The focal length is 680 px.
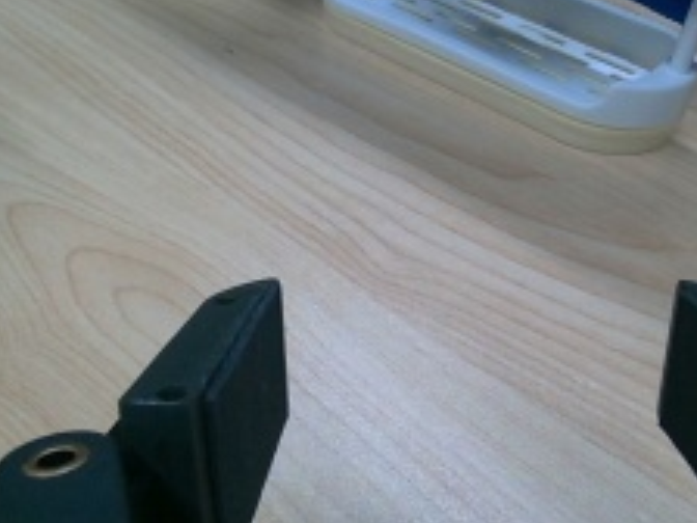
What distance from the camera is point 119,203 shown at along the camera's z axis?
0.211 m

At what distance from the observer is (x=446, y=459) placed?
0.486ft

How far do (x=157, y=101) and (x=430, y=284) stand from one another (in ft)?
0.420

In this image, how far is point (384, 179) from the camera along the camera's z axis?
0.222 m

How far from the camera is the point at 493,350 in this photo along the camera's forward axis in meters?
0.171

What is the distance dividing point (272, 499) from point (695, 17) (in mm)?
199

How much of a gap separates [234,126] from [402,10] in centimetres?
9.7

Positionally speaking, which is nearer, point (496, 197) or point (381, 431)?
point (381, 431)

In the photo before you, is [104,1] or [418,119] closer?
[418,119]

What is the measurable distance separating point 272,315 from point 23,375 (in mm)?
97

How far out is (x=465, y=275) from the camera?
19.1 centimetres

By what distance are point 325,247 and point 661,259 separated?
0.102 meters

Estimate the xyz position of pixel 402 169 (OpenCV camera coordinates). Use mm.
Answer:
(19, -30, 226)

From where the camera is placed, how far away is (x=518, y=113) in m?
0.248

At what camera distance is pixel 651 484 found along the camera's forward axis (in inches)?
5.64

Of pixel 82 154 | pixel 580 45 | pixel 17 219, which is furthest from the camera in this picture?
pixel 580 45

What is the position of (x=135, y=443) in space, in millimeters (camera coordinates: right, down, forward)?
(-22, 19, 70)

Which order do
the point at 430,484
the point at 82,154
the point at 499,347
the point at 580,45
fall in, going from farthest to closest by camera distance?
the point at 580,45 > the point at 82,154 > the point at 499,347 > the point at 430,484

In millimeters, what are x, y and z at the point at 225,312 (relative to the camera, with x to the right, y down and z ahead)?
(-16, 7, 90)

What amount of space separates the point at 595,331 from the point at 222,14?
0.216 metres

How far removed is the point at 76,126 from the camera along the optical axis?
240 mm

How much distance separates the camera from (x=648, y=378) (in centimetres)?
16.5
